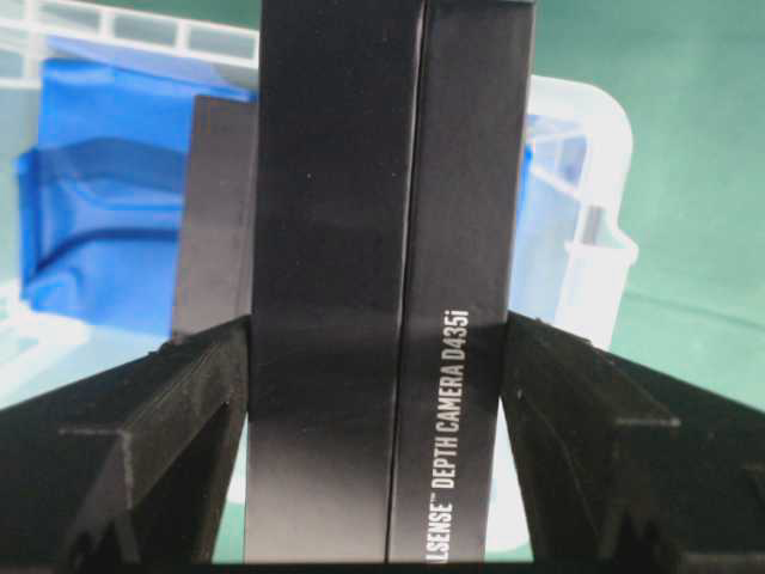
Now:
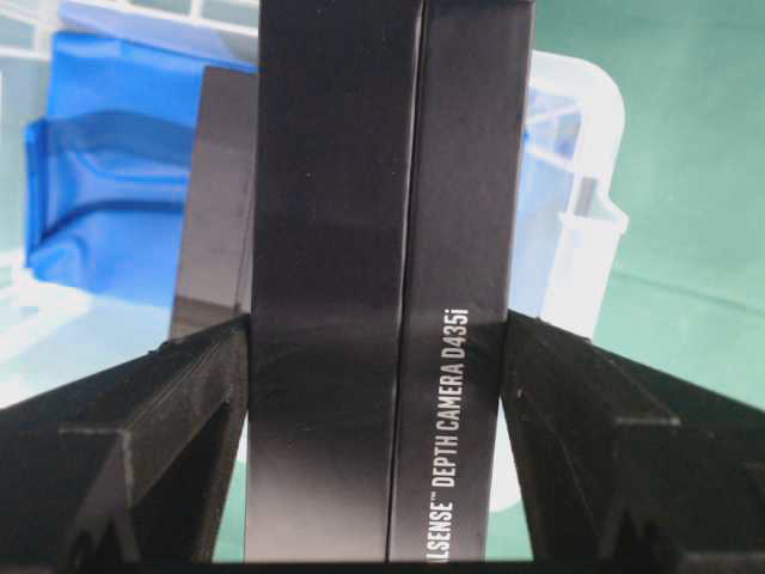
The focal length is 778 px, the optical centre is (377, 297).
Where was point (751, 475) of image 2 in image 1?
on the gripper
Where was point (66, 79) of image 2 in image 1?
[57, 108]
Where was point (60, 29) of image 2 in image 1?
[49, 57]
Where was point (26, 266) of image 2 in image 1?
[22, 297]
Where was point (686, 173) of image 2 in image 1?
[696, 190]
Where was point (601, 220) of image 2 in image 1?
[610, 249]
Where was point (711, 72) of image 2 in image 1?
[720, 85]
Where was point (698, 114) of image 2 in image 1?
[707, 128]
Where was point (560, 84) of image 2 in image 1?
[563, 108]
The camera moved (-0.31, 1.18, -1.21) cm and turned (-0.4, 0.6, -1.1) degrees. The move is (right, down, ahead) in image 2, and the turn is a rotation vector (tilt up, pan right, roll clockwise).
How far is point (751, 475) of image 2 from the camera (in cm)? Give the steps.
Match in image 1: it moves with the camera, so can't triangulate
Depth by eye ≈ 7.9 cm
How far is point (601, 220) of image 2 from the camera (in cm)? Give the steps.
Match in image 1: (610, 249)
Lens distortion: small
Corrected for the turn = (610, 249) rotated by (0.4, -0.6, 1.1) degrees = (602, 248)
Shift in y = 248 - 220 = 28 px
Pixels from centre = 248 - 297 = -49 px
Depth = (focal length × move down - pixels from centre × move ahead) / shift = (778 × 1.18 - (-49) × (-1.21)) / 28 = (918.04 - 59.29) / 28 = 858.75 / 28 = 30.7 cm
